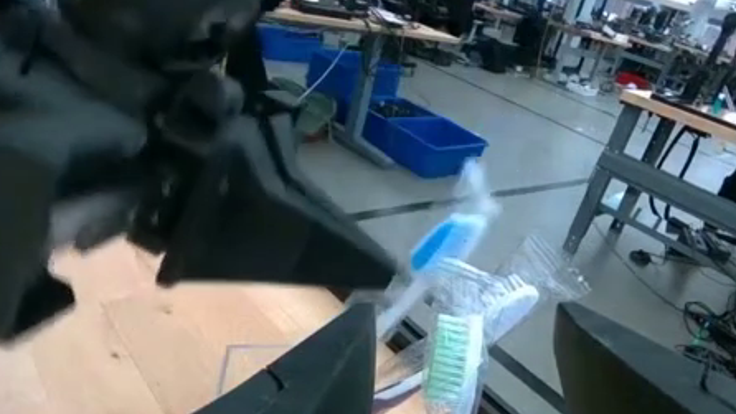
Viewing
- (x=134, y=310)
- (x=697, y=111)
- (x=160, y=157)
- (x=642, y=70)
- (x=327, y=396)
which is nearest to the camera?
(x=327, y=396)

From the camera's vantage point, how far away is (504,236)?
255.1cm

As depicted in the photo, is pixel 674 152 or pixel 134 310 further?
pixel 674 152

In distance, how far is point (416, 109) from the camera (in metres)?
3.38

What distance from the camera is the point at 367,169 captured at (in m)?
2.95

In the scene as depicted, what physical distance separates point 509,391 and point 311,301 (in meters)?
1.37

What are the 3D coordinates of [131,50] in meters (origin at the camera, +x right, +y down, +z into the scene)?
(-0.078, -0.051, 0.185)

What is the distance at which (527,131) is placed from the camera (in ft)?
14.07

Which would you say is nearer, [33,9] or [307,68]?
[33,9]

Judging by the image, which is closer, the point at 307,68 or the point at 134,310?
the point at 134,310

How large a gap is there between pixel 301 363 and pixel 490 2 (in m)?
5.76

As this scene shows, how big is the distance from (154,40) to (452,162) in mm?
2960

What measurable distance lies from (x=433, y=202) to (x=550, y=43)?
3.53 m

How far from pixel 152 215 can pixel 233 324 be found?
233mm

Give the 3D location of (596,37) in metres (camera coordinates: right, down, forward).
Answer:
(2.241, -1.665, 5.113)

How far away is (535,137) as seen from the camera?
4206 millimetres

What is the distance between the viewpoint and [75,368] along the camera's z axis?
32.5cm

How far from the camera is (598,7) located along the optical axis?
5133 mm

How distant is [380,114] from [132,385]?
9.665 feet

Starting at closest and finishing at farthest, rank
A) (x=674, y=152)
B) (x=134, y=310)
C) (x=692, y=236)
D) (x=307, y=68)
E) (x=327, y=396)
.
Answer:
(x=327, y=396), (x=134, y=310), (x=692, y=236), (x=674, y=152), (x=307, y=68)

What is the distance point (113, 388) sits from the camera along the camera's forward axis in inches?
12.46

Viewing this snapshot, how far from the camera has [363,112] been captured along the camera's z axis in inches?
122.47

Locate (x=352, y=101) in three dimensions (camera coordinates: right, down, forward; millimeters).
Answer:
(-83, -602, 3107)
